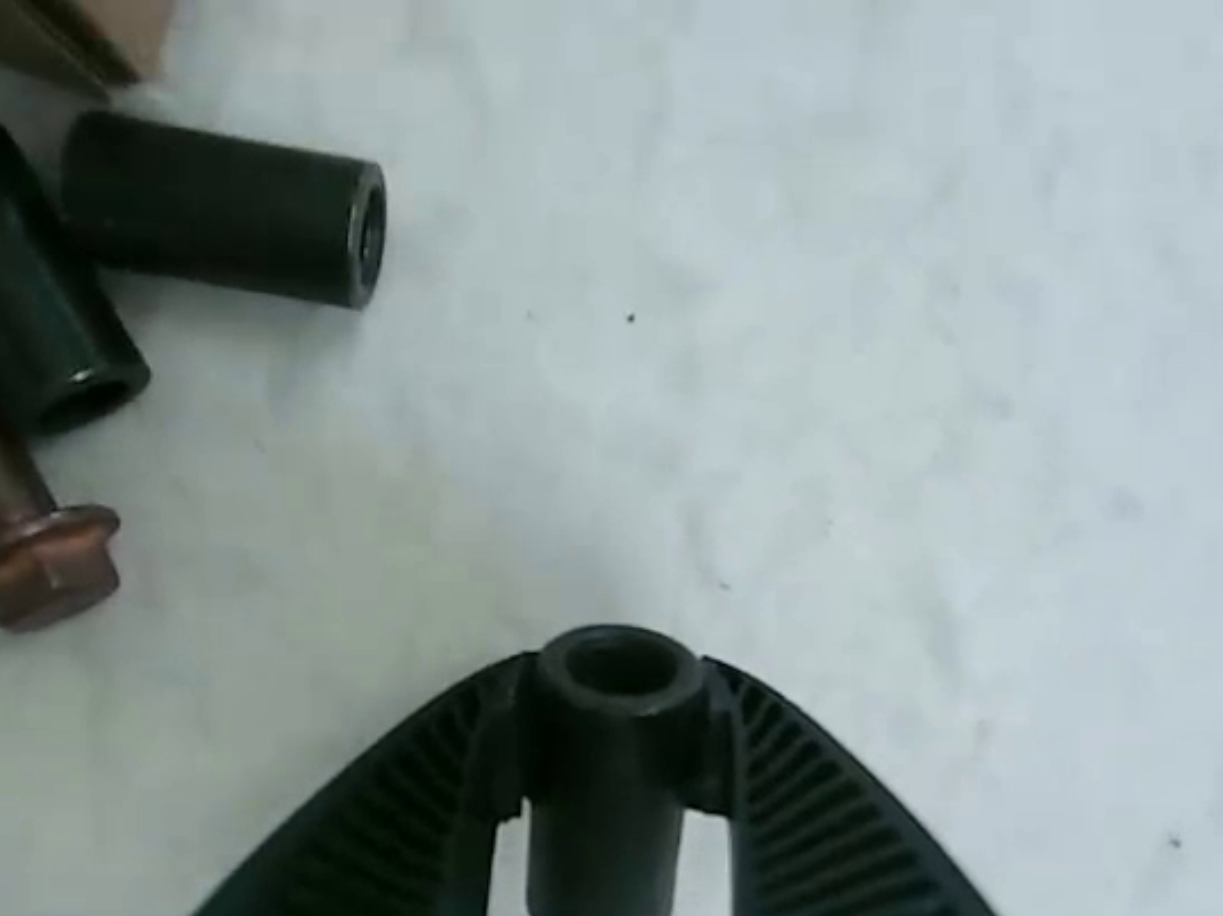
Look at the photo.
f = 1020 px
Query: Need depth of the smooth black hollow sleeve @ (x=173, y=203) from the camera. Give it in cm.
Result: Approx. 13.0 centimetres.
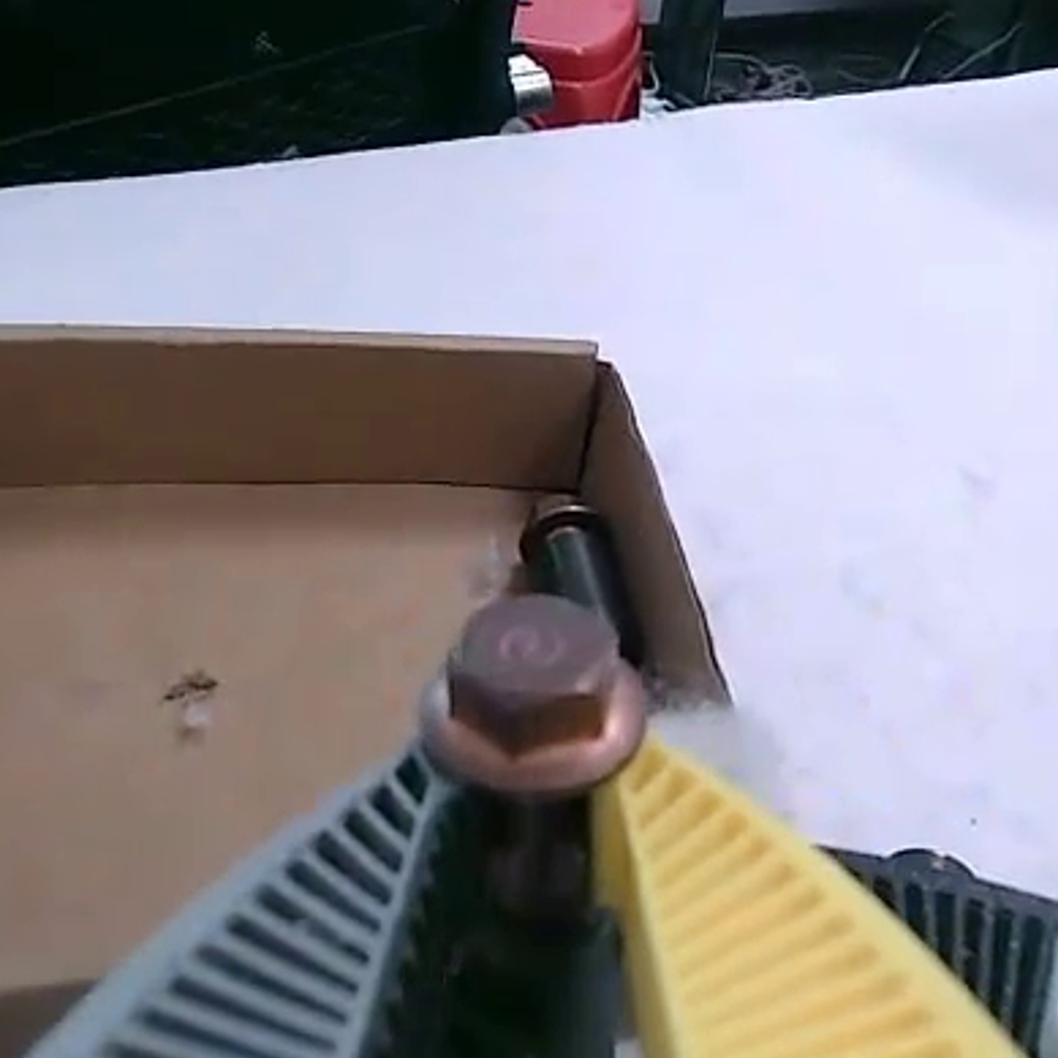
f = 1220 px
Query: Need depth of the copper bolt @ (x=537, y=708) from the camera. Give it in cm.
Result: Approx. 11.1 centimetres.
